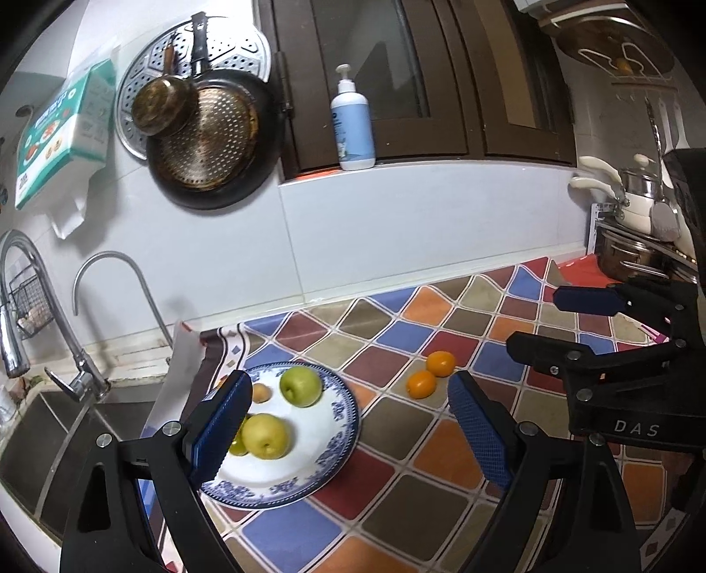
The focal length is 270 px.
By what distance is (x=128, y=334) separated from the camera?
1.411 feet

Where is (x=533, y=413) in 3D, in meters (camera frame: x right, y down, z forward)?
(0.201, 0.125, 0.227)

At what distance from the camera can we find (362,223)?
42.3 centimetres

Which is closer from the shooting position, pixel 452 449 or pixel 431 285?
pixel 452 449

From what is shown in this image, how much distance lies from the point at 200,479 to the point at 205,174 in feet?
1.232

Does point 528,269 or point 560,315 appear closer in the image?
point 560,315

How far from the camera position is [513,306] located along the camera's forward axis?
419 millimetres

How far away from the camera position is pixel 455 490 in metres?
0.181

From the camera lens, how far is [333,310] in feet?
1.460

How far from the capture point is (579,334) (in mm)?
310

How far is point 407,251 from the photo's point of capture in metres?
0.455

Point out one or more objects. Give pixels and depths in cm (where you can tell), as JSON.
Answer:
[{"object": "sink", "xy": [53, 441]}, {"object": "blue-and-white plate", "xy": [327, 463], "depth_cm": 22.1}, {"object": "pump bottle", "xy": [353, 124], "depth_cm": 35.5}]

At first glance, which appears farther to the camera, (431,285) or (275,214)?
(431,285)

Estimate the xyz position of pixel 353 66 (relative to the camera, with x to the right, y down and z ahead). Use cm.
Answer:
(0.7, -43.4, 36.7)

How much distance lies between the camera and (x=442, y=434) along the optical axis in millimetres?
240

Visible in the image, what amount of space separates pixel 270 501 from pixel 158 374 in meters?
0.369

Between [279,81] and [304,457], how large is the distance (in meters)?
0.545

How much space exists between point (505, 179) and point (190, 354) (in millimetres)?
644
